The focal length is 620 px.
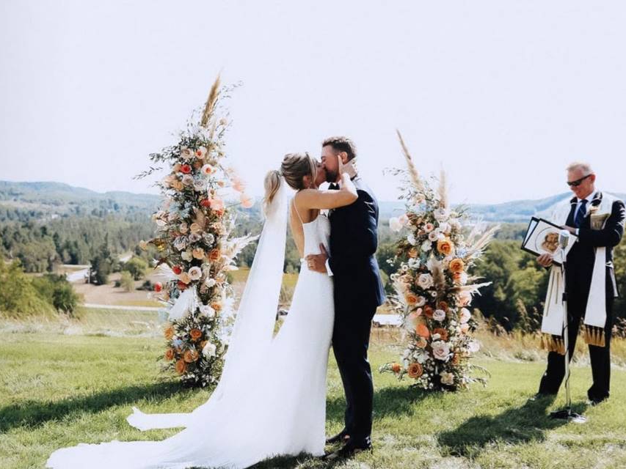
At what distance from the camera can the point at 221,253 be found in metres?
7.01

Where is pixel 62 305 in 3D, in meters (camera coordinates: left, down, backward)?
(14.70, 4.15, -36.22)

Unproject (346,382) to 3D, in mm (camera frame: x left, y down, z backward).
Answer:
(-259, 1160, -4861)

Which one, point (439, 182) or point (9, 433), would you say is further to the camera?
point (439, 182)

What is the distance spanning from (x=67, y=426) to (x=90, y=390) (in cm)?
128

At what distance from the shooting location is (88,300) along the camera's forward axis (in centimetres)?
3626

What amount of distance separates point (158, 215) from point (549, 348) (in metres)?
4.41

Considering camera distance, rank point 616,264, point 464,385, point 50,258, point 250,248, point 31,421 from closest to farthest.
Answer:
point 31,421
point 464,385
point 250,248
point 616,264
point 50,258

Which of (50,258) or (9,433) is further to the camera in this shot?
(50,258)

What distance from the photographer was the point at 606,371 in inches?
247

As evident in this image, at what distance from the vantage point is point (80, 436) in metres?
5.28

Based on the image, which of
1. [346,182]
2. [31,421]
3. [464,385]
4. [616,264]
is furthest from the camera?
[616,264]

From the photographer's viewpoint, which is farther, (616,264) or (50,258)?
(50,258)

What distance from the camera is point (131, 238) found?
36706 millimetres

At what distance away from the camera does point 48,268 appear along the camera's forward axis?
38.1 meters

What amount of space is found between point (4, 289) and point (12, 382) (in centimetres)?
2938

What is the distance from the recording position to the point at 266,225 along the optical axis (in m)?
5.29

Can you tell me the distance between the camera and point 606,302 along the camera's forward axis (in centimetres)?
607

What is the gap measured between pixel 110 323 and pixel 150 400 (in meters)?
7.05

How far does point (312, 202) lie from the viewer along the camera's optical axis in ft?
15.2

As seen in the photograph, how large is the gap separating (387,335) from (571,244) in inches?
239

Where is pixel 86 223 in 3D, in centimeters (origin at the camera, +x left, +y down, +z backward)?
(1433, -67, -3910)

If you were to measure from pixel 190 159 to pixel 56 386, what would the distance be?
2953 mm
